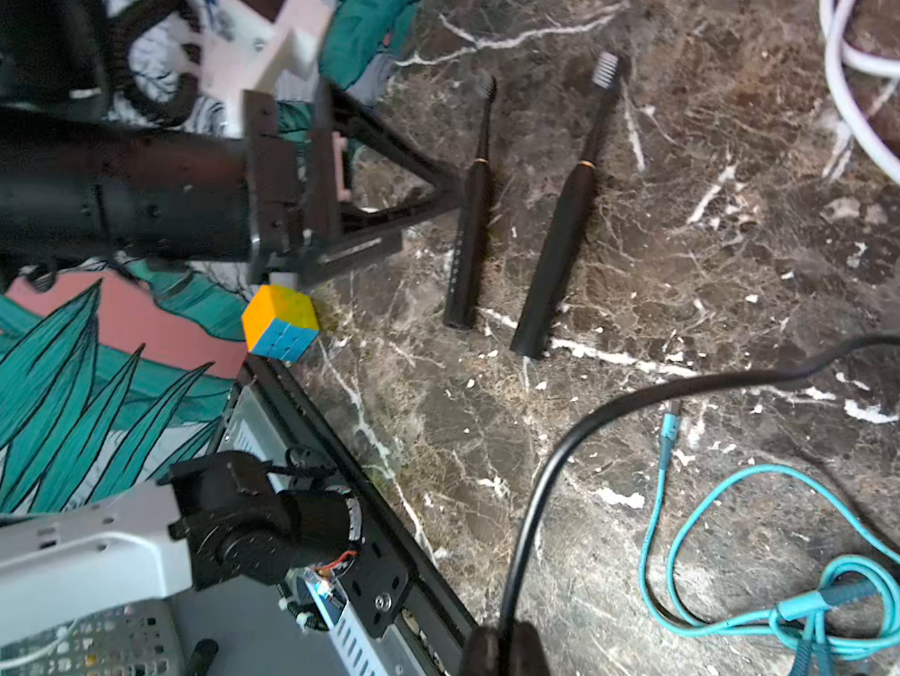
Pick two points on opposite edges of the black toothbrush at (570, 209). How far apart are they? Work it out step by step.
True size ≈ 21.1 cm
Edges: (526, 356), (617, 57)
Size in the image = √((617 - 526)² + (356 - 57)²) = 313 px
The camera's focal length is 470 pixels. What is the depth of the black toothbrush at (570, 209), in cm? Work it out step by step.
Distance from the camera = focal length · true size / size in the image = 470 · 21.1 / 313 = 31.7 cm
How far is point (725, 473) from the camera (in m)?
0.263
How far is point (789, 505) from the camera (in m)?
0.243
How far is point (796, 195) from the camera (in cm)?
26.4
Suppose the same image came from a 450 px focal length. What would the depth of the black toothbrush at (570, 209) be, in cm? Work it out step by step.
Distance from the camera = focal length · true size / size in the image = 450 · 21.1 / 313 = 30.3 cm
